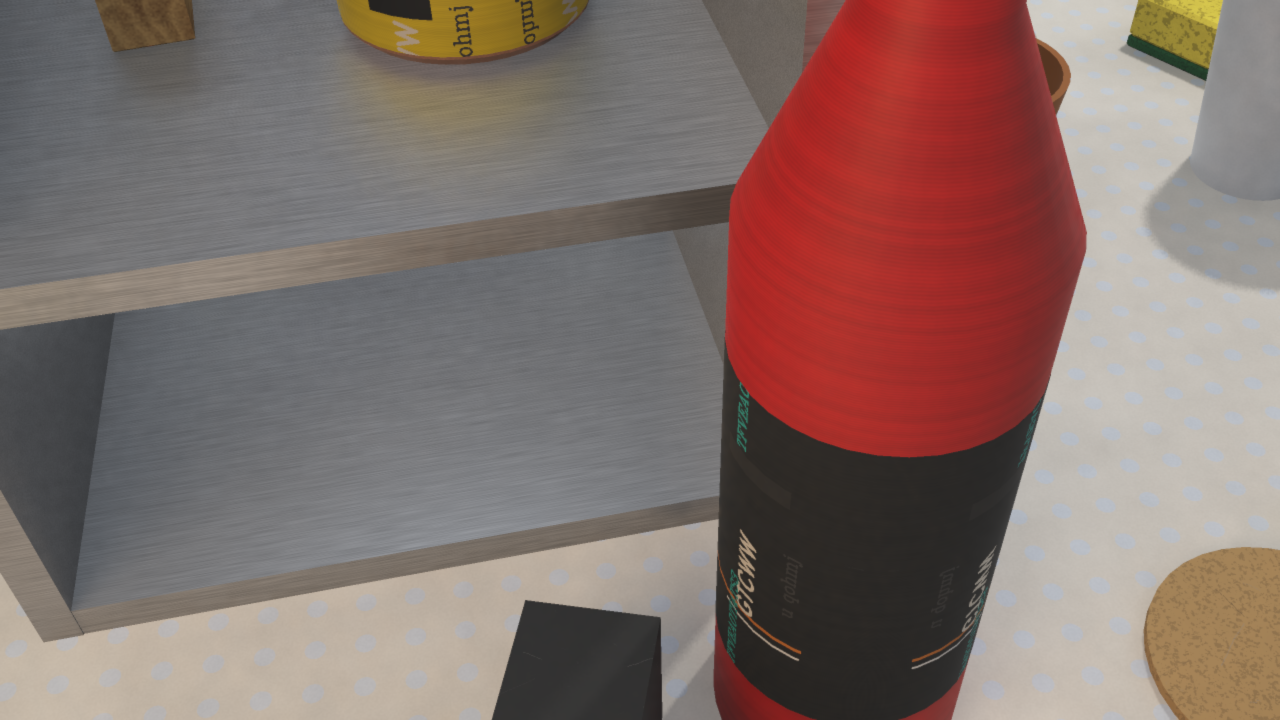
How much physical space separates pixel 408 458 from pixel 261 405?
6.7 cm

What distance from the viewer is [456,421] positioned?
0.466 m

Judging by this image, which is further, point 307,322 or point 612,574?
point 307,322

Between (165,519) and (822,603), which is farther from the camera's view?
(165,519)

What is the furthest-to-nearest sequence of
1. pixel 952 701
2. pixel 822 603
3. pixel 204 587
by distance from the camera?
1. pixel 204 587
2. pixel 952 701
3. pixel 822 603

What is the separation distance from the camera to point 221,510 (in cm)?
43.7

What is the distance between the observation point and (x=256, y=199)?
1.133 feet

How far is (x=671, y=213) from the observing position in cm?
34.8

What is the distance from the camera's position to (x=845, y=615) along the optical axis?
30.7 centimetres

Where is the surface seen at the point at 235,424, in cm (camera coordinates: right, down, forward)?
(-15.3, 2.4, 46.8)

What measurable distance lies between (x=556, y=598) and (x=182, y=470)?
147 millimetres

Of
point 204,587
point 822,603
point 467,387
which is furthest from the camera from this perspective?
point 467,387

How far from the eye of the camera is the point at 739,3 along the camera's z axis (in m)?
0.376

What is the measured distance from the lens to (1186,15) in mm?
644

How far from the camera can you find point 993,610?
1.363ft

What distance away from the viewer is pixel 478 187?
0.347 m

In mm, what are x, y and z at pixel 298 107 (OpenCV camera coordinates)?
(-105, -77, 380)

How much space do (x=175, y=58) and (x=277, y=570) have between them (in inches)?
6.77

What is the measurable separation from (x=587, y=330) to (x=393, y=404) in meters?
0.083

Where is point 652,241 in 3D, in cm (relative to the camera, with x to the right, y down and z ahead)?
(0.5, -5.2, 54.3)

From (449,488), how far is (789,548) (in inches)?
6.95

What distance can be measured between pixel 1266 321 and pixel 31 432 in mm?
473
